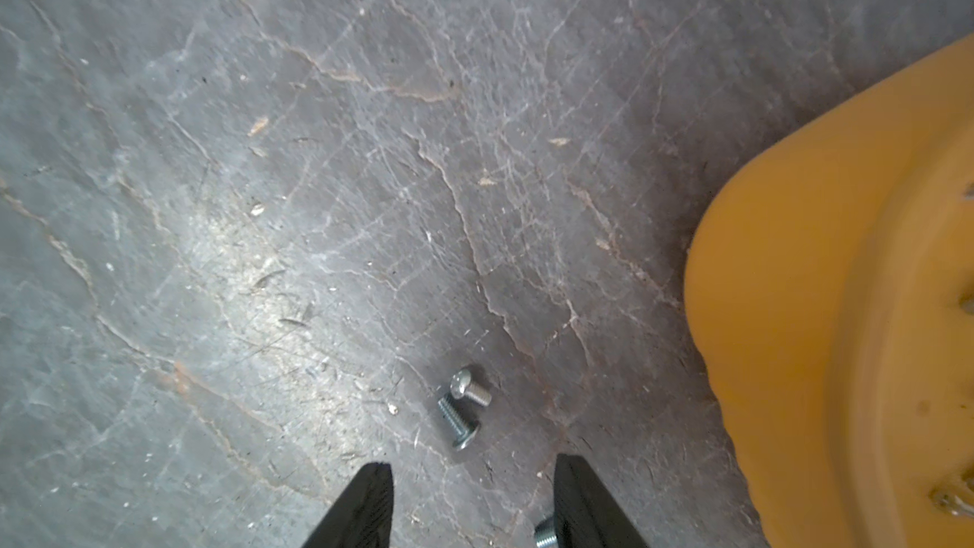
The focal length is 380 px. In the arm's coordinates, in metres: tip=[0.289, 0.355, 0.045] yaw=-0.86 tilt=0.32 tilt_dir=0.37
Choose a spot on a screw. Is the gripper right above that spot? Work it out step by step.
Screw: at (465, 389)
Going straight down, the gripper lands at: (466, 426)
Offset right in the image ≈ 0.000 m
Offset up in the image ≈ 0.011 m
Image right, in the arm's axes = (cos(yaw), sin(yaw)) = (cos(-0.86), sin(-0.86)) = (0.652, -0.758)
Image up, in the arm's axes = (-sin(yaw), cos(yaw)) = (0.758, 0.652)
Move = offset right × image right + offset up × image up = 0.000 × (0.652, -0.758) + 0.011 × (0.758, 0.652) = (0.008, 0.007) m
New position = tip + move = (0.289, 0.355) + (0.008, 0.007) = (0.297, 0.362) m
Distance to move = √(0.008² + 0.007²) = 0.011 m
Lined up (within 0.02 m)? 0.011 < 0.02, so yes
